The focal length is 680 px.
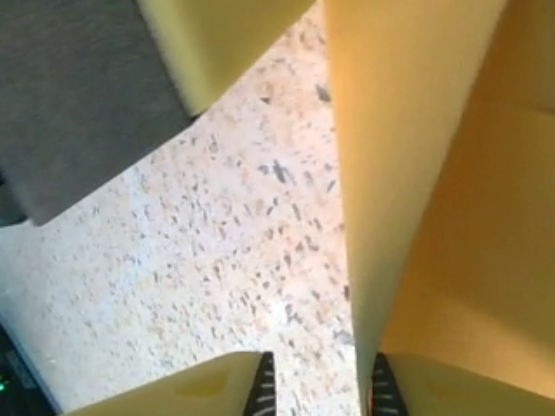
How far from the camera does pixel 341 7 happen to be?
0.366 ft

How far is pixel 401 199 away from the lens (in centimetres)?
11.3

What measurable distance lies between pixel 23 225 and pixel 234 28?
0.32m

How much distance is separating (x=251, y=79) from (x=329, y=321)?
0.06m

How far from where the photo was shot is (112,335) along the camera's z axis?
0.972 feet

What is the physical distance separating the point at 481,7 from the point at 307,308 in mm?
89

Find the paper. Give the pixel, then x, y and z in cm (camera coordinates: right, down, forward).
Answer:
[451, 21], at (2.5, -2.6, 9.3)

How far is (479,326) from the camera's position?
0.11 m

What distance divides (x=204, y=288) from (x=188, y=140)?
0.05 meters

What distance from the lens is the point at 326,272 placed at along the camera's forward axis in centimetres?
14.8

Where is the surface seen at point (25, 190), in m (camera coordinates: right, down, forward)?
(-0.036, -0.003, 0.100)

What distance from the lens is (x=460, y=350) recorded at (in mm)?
116

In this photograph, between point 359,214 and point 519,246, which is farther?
point 359,214

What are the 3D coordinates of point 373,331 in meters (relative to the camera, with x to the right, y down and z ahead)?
(0.017, 0.022, 0.123)

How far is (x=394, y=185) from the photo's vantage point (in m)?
0.11

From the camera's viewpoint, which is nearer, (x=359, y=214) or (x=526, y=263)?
(x=526, y=263)

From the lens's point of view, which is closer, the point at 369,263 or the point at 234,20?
the point at 234,20

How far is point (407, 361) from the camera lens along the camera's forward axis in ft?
0.28
